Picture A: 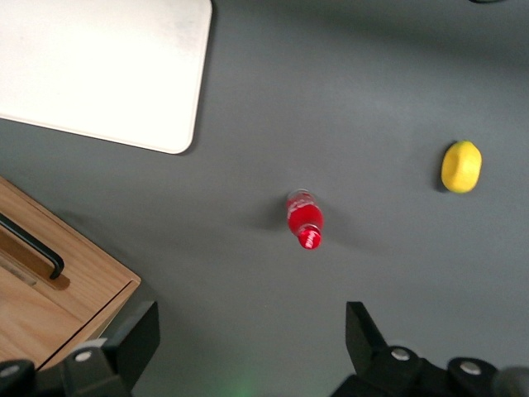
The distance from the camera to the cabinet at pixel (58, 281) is 19 inches.
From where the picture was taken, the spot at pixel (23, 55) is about 21 inches away.
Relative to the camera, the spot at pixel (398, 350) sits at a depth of 4 inches.
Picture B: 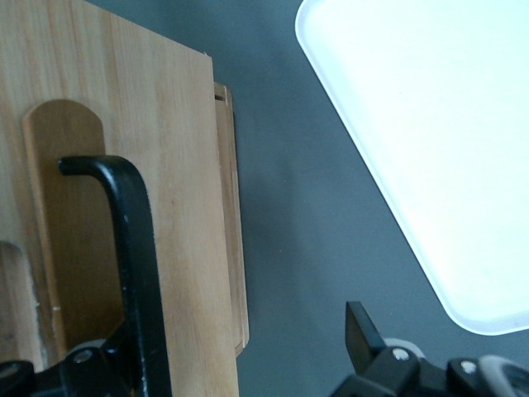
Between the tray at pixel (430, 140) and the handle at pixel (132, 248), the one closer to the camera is the handle.
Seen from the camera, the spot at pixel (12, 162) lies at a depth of 5 inches.
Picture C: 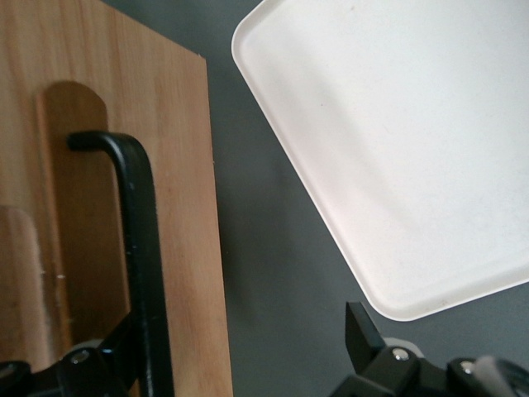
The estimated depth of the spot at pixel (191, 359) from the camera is 7 inches.
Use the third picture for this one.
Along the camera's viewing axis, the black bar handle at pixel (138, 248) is 5 inches out.
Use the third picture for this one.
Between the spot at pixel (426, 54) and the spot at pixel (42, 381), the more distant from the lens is the spot at pixel (426, 54).
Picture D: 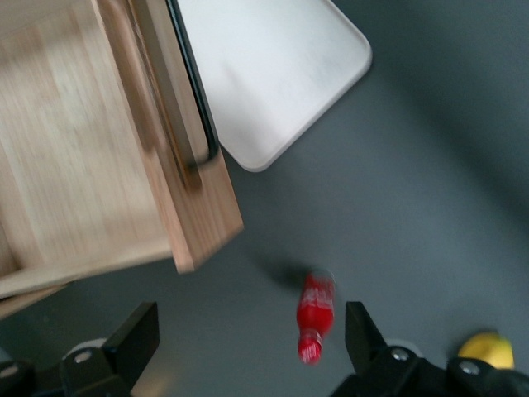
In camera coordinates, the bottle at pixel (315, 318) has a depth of 16 inches.
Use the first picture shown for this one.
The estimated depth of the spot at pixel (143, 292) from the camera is 25 inches.
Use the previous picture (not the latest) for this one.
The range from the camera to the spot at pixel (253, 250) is 16 inches.
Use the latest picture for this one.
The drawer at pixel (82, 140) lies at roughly 13 inches from the camera.
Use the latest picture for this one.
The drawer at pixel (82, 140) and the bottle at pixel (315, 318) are 14 inches apart.
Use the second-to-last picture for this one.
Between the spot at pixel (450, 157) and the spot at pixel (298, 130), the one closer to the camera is the spot at pixel (450, 157).
